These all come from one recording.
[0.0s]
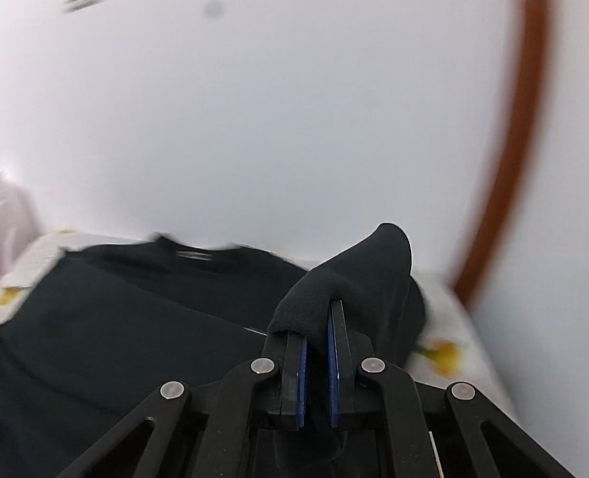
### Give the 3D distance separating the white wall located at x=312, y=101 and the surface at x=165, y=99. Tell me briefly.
approx 25.2 cm

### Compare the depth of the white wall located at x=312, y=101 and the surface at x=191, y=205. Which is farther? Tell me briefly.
That's the surface at x=191, y=205.

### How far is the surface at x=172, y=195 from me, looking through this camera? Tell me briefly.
51.1 cm.

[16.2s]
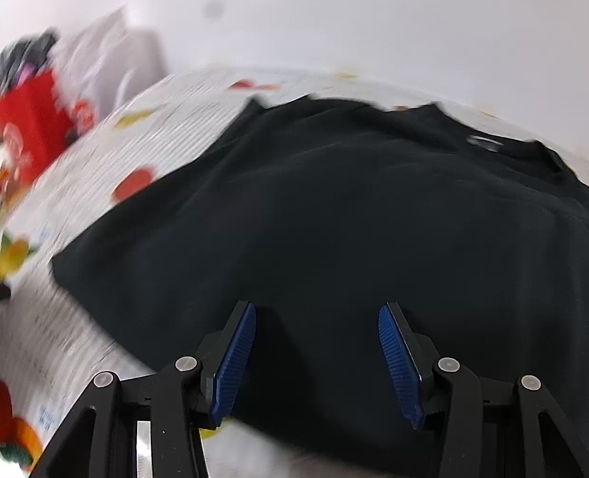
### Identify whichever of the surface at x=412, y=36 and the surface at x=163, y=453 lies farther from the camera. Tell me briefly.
The surface at x=412, y=36 is farther.

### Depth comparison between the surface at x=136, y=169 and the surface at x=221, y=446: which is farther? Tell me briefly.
The surface at x=136, y=169 is the farther one.

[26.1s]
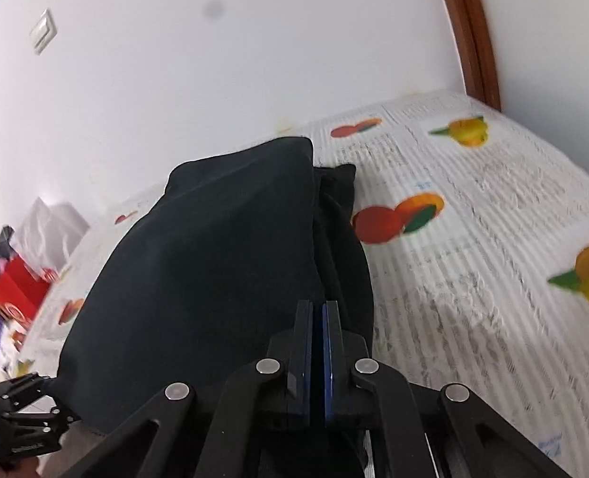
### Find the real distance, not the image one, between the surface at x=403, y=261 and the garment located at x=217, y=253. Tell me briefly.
Roughly 12.7 cm in a straight line.

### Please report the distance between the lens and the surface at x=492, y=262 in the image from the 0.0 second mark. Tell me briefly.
Around 49.0 cm.

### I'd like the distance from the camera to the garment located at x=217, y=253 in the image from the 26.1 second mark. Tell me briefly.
16.9 cm or so.

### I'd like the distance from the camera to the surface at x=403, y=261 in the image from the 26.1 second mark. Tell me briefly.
Its depth is about 19.8 cm.

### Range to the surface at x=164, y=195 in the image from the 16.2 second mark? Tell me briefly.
Roughly 19.0 cm.

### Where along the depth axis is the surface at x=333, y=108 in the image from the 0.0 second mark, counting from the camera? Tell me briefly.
Looks like 43.4 cm.

